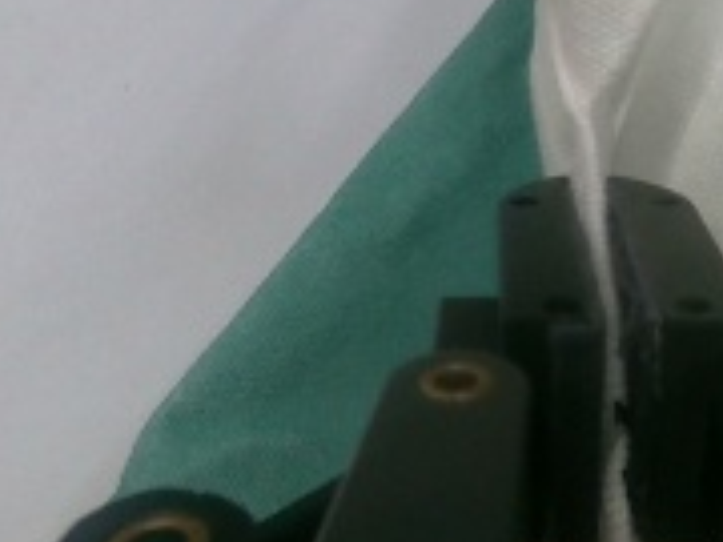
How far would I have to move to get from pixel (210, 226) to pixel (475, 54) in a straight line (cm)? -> 6.1cm
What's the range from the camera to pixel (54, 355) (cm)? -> 17.0cm
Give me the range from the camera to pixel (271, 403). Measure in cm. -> 12.5cm
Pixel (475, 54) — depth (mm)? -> 160mm
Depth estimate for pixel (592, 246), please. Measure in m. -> 0.092m
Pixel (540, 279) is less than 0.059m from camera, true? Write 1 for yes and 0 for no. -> 0
